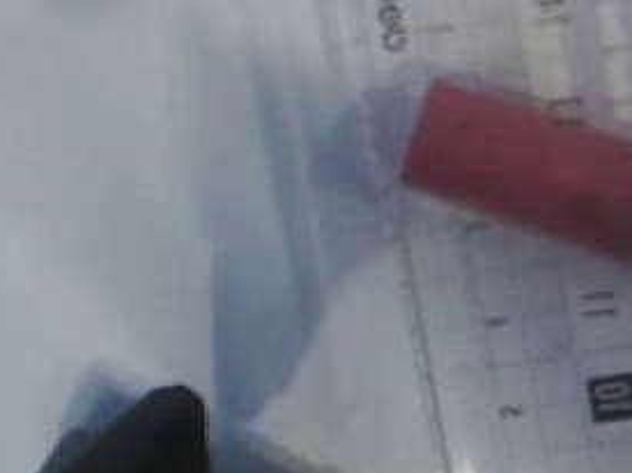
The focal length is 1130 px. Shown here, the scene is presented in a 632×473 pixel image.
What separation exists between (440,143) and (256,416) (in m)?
0.041

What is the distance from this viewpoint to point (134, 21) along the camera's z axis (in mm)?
124

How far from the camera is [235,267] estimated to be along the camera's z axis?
13.0cm

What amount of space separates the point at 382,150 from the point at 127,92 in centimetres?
2.9

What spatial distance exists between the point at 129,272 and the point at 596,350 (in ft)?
0.174

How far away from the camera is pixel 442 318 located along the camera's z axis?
0.125 meters

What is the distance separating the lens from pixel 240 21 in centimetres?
12.2

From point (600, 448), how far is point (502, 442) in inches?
0.43

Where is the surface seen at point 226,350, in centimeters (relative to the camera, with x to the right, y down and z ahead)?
(-1.0, 1.3, 13.3)

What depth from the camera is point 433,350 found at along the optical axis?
0.127 m

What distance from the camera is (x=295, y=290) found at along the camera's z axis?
129 mm

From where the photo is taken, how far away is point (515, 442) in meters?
0.126

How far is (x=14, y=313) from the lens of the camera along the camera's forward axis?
0.449 feet

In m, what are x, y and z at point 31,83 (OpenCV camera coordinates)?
(-0.031, -0.017, 0.128)

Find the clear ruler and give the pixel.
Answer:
(536, 343)
